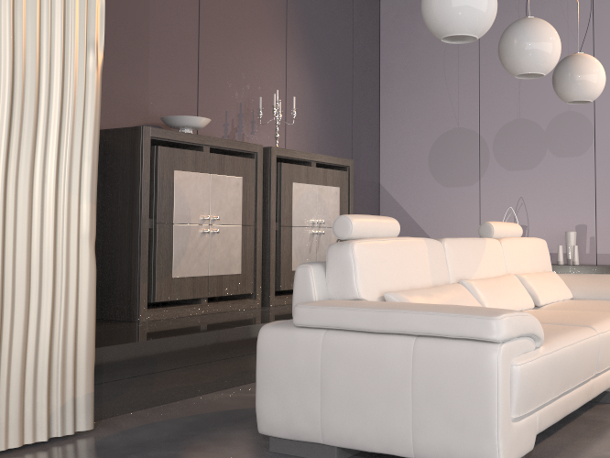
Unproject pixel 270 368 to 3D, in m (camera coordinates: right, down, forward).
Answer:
(-0.12, 0.49, 2.91)

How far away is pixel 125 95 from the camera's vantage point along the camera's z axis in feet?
16.3

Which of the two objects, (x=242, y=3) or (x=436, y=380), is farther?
(x=242, y=3)

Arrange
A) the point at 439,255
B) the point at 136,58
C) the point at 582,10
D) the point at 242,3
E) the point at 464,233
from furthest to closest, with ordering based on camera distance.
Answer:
the point at 464,233 → the point at 582,10 → the point at 242,3 → the point at 136,58 → the point at 439,255

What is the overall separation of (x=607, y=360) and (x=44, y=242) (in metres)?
2.35

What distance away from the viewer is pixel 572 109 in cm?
648

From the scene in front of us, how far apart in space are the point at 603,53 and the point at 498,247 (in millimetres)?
2929

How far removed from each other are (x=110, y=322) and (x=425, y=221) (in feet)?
11.5

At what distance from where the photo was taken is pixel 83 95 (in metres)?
3.21

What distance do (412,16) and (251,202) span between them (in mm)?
3016

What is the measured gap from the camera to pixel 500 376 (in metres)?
2.45

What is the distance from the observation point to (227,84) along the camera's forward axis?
5725 mm

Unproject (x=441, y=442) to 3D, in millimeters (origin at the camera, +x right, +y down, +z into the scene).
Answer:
(427, 665, 2538)

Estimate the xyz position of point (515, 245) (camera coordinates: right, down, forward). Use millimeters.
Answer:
(1175, 91, 4472)

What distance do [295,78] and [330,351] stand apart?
13.0 ft

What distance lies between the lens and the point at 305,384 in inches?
111

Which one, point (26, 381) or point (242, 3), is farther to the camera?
point (242, 3)

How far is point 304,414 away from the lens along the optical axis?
2830mm

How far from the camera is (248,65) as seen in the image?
19.4 feet

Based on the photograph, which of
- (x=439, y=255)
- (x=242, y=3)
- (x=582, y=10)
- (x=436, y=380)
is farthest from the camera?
(x=582, y=10)

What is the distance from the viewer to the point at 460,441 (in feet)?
8.21

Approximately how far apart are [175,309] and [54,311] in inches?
63.8

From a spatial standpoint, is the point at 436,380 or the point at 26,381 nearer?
the point at 436,380
